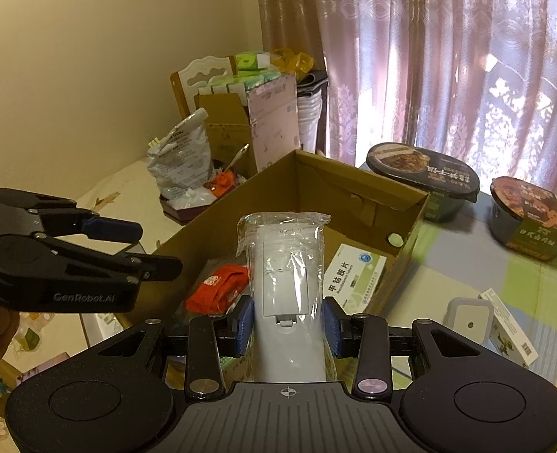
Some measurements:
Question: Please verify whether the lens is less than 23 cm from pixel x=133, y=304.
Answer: yes

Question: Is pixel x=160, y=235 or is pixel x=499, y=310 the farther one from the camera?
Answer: pixel x=160, y=235

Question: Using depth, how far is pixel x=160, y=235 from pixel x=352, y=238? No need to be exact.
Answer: 73 cm

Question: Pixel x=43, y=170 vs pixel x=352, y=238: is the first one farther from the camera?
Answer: yes

